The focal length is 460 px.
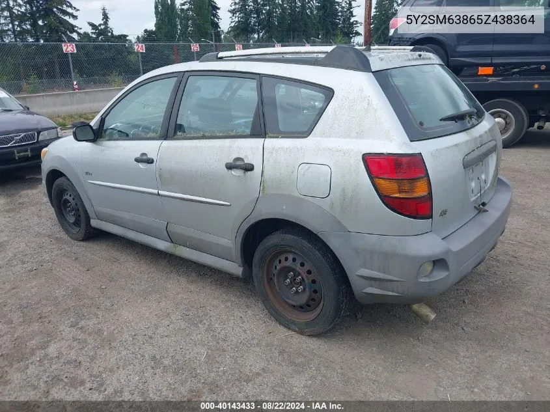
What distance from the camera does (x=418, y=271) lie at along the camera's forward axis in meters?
2.53

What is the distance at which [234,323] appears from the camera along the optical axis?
329 centimetres

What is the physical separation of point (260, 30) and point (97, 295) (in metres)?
57.0

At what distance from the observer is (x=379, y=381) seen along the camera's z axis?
2.64 m

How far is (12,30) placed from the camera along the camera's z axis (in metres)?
36.0

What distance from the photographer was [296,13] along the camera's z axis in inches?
2228

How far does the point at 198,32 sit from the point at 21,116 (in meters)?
51.3

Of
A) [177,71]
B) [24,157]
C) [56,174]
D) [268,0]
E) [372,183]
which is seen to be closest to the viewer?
[372,183]

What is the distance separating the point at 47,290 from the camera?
12.6 feet

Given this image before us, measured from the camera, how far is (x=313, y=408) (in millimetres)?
2482

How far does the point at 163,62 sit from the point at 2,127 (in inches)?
508

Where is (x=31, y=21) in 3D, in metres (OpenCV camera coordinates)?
(-19.92, -15.13, 37.25)

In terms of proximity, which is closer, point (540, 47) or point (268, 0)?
point (540, 47)

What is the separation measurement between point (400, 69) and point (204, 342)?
2.22 metres

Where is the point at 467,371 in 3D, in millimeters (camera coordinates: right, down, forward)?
(1134, 976, 2688)

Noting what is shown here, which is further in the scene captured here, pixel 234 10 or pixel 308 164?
pixel 234 10

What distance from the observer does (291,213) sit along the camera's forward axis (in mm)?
2812

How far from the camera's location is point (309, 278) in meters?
2.95

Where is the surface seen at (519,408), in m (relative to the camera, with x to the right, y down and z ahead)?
(1.29, 1.07, 2.40)

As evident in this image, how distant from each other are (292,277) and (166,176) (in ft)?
4.27

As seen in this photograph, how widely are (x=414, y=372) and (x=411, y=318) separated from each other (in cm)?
60

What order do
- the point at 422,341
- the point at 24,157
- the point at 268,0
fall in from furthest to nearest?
the point at 268,0, the point at 24,157, the point at 422,341

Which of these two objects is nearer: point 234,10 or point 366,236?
point 366,236
